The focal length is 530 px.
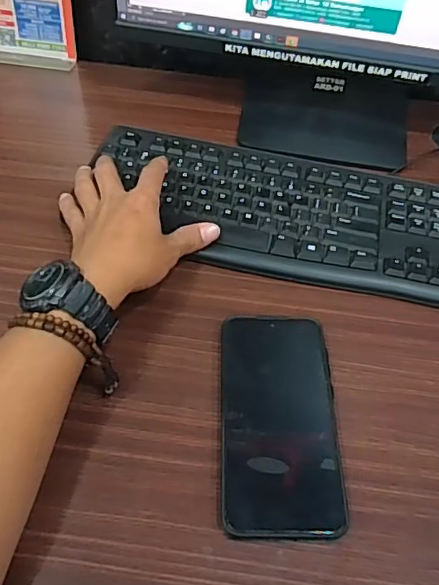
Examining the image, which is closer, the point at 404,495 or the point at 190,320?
the point at 404,495

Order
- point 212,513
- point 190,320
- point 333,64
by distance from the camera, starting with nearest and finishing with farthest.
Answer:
1. point 212,513
2. point 190,320
3. point 333,64

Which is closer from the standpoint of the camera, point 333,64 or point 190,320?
point 190,320

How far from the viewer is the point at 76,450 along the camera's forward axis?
1.212ft

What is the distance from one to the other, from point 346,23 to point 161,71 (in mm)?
281

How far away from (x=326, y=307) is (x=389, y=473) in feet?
0.460

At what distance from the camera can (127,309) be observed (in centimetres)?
44.4

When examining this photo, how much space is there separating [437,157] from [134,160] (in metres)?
0.337

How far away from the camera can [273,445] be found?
0.370 m

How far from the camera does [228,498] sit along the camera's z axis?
1.145 feet

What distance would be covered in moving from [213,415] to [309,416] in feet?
0.225

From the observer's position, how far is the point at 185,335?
435 mm

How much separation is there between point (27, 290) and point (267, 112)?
1.253 ft

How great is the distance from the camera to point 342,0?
0.503m

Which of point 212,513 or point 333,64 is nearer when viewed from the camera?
point 212,513

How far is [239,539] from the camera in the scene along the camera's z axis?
0.345 meters

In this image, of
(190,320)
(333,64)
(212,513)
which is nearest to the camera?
(212,513)

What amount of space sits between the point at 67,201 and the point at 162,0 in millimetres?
242

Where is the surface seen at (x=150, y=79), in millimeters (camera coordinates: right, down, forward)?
(-90, -281, 684)

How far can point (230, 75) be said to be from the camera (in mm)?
714

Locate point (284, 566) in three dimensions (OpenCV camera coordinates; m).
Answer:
(0.040, 0.166, 0.336)

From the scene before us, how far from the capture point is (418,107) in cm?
63.9

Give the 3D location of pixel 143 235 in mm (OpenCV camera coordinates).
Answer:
(-57, -45, 404)
